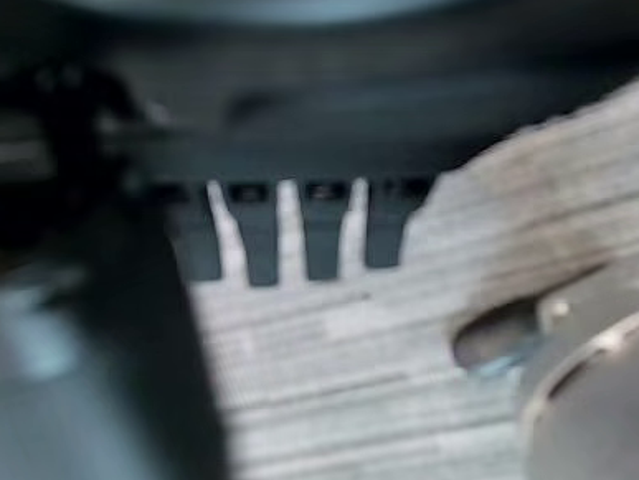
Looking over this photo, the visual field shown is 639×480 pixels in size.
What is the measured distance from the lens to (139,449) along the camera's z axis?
0.124m

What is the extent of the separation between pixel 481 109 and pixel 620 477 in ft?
0.651

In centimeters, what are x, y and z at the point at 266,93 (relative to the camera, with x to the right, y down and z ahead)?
(-0.8, -2.1, 7.4)

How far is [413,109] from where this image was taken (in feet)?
0.257

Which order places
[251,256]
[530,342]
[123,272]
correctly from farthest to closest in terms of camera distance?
[530,342] > [251,256] > [123,272]

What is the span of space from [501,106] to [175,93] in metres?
0.048

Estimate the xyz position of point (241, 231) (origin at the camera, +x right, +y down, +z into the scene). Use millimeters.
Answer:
(-22, -2, 140)

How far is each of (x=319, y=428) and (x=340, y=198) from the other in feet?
1.727

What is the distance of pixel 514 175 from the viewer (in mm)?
532

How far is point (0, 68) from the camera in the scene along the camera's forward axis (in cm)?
9.3

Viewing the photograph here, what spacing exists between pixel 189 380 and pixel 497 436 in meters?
0.501

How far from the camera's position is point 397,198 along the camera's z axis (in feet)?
0.424

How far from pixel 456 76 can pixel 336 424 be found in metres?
0.572

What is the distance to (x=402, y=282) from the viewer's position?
56.7 cm

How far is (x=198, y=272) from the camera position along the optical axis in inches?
6.62

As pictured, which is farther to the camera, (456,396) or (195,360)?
(456,396)

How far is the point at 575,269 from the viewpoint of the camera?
513mm

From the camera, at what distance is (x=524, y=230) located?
0.528 m

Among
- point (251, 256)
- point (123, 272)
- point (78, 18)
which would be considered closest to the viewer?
point (78, 18)

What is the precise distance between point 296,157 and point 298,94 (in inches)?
0.69

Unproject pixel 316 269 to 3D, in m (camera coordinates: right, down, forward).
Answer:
(-0.001, 0.010, 0.156)

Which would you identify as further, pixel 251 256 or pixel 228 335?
pixel 228 335

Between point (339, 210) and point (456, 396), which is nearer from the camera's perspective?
point (339, 210)
